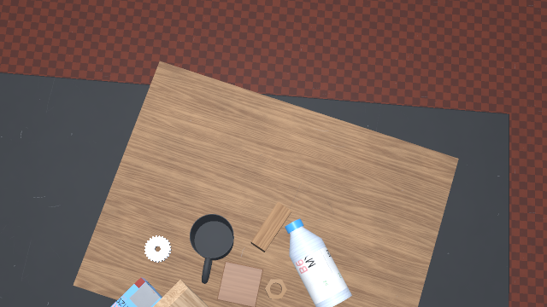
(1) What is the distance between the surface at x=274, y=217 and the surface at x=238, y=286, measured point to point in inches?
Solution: 5
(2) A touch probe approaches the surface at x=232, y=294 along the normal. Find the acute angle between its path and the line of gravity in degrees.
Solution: 0
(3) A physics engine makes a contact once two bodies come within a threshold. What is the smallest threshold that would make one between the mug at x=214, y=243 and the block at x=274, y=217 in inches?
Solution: 1
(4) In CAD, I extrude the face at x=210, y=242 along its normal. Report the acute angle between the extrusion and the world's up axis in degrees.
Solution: 0
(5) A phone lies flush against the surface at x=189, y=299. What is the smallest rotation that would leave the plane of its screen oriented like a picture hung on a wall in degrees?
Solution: 42
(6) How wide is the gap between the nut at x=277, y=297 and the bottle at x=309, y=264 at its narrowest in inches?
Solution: 1
